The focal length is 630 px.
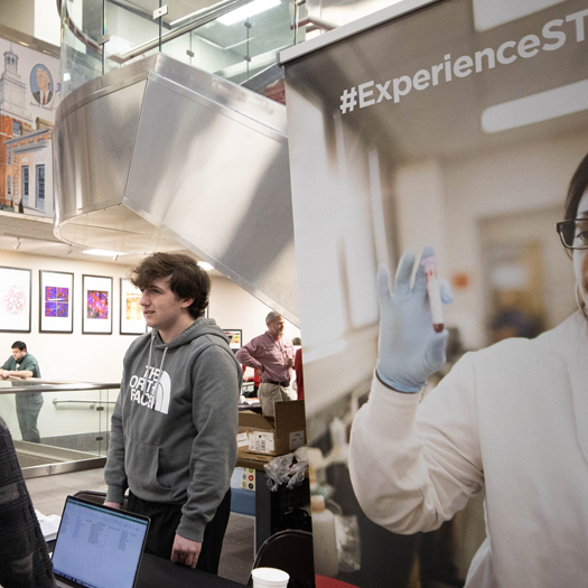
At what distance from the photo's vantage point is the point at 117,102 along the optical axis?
12.6 ft

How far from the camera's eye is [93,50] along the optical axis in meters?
4.26

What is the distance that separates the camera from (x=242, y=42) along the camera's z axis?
148 inches

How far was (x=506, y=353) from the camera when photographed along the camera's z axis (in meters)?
1.06

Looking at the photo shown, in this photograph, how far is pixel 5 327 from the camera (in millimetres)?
10691

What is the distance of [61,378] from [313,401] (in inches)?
438

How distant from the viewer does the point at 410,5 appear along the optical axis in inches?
47.2

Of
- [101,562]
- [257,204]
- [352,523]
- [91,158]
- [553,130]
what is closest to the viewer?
[553,130]

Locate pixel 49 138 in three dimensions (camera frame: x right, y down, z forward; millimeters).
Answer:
(-3233, -2033, 8466)

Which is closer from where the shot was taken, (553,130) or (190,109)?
(553,130)

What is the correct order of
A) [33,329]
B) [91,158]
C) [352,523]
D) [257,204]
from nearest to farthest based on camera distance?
[352,523] → [257,204] → [91,158] → [33,329]

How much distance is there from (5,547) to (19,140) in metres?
8.08

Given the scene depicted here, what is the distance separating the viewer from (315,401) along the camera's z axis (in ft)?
4.34

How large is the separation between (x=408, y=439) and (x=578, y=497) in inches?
11.9

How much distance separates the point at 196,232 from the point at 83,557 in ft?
7.01

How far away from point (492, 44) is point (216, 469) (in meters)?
1.37

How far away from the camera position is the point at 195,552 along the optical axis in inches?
72.1

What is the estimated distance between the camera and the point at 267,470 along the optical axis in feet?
12.2

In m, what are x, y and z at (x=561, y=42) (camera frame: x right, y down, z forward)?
(0.41, -0.38, 1.03)

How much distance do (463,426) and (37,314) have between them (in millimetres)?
11238

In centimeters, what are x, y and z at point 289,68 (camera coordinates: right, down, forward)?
(-1, -48, 141)

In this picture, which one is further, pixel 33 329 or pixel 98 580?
pixel 33 329
